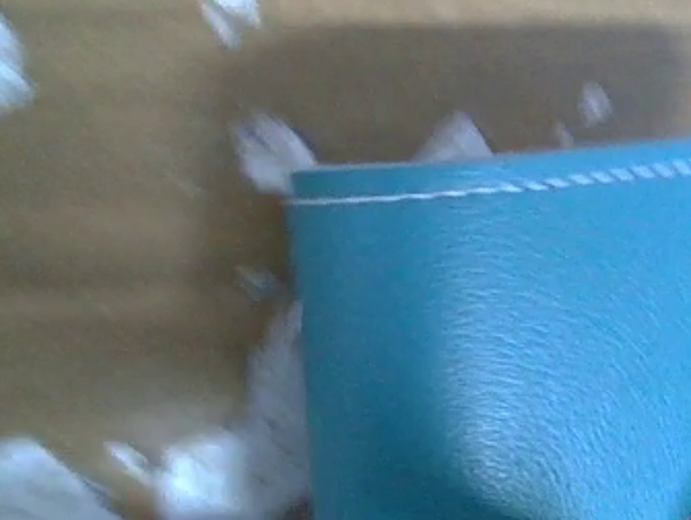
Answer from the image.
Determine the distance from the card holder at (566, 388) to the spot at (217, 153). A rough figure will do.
That's roughly 43mm.
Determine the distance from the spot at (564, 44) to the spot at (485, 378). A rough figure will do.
That's roughly 51mm.
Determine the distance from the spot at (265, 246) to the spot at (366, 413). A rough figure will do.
That's roughly 22mm.
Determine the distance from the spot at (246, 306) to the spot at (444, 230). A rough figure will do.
That's roughly 25mm.
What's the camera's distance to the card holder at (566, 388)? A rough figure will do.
It's roughly 83mm from the lens.
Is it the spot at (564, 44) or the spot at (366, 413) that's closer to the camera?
I'd say the spot at (366, 413).
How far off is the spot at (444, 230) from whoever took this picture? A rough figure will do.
Maybe 74mm.
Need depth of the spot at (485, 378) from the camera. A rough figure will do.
About 78mm.
